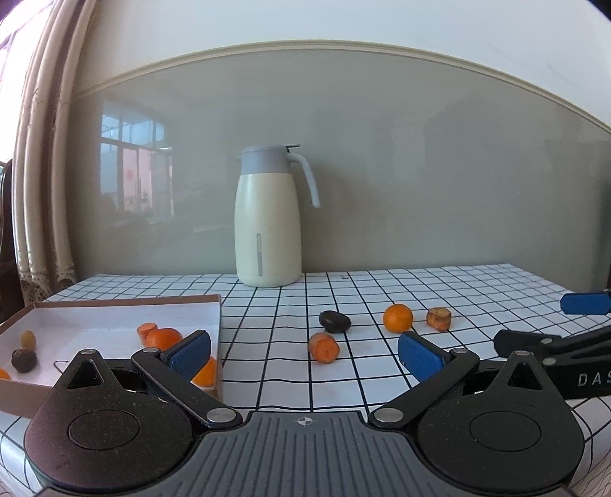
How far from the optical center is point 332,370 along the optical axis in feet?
0.914

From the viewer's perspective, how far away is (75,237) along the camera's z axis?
627mm

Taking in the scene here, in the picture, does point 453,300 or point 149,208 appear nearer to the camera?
point 453,300

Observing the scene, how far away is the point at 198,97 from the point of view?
0.568 meters

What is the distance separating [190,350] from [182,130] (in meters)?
0.639

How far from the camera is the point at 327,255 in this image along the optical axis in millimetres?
651

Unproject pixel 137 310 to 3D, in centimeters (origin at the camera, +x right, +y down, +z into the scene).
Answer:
(-23.2, 6.4, 34.3)

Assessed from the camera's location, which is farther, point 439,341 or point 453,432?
point 439,341

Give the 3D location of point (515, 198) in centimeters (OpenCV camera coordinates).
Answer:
(58.9, -18.5, 62.4)

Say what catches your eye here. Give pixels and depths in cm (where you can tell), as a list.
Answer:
- small yellowish fruit (28, 338)
- shallow cardboard box (115, 306): 33.5 cm

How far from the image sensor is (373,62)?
1.814 feet

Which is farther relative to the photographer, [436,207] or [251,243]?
[436,207]

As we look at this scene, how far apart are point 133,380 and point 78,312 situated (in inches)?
14.30

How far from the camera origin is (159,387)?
71mm

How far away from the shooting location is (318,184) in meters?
0.618

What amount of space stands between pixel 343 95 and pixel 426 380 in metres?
0.657

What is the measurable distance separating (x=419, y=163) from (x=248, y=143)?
400 mm

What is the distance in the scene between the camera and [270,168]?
50.4 cm
